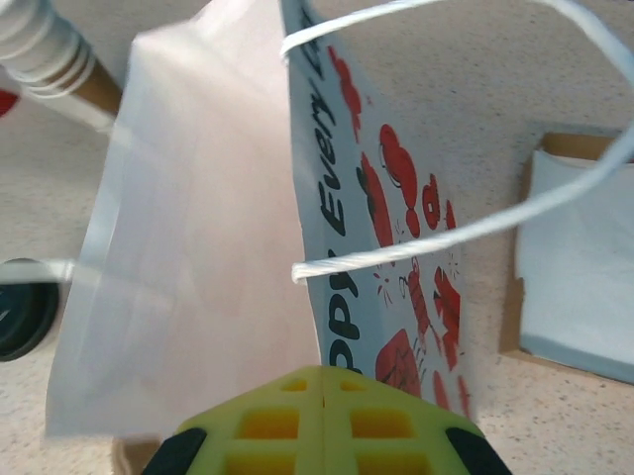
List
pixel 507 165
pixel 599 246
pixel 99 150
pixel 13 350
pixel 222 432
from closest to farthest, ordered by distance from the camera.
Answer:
pixel 222 432, pixel 13 350, pixel 599 246, pixel 507 165, pixel 99 150

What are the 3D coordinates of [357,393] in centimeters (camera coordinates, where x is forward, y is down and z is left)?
(7.5, 3.0, -0.8)

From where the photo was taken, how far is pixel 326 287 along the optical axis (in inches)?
4.23

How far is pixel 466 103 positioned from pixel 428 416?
1.489 ft

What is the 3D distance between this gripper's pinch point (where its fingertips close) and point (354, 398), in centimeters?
2.2

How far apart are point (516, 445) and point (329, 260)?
332 millimetres

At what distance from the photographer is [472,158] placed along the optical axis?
425mm

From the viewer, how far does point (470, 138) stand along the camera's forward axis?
0.433 m

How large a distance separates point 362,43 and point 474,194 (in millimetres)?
252

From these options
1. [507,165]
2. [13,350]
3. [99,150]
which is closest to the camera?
[13,350]

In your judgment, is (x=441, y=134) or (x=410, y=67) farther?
(x=410, y=67)

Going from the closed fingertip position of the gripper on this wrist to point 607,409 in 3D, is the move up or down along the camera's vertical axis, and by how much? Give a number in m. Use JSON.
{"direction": "down", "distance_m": 0.110}

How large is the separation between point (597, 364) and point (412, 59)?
0.383 metres

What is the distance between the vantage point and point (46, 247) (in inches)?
18.85

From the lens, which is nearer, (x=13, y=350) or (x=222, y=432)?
(x=222, y=432)

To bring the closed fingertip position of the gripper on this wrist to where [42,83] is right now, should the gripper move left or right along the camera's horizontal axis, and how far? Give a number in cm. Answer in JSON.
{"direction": "left", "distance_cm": 30.2}

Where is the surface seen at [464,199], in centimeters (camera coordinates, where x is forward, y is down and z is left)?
(41.1, -4.5, -15.5)

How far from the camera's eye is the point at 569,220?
352 millimetres

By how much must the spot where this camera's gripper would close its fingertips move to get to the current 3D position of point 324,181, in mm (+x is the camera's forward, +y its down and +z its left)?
(29, -53, 0)

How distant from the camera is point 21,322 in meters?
0.314

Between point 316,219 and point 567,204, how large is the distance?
339mm

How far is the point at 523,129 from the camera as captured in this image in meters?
0.426

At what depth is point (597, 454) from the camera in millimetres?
321

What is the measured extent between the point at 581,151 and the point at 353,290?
360 mm

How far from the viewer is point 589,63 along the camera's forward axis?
439mm

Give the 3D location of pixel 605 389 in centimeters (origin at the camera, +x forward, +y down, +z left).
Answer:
(33.5, 12.9, -25.1)

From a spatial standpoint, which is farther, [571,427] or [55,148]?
[55,148]
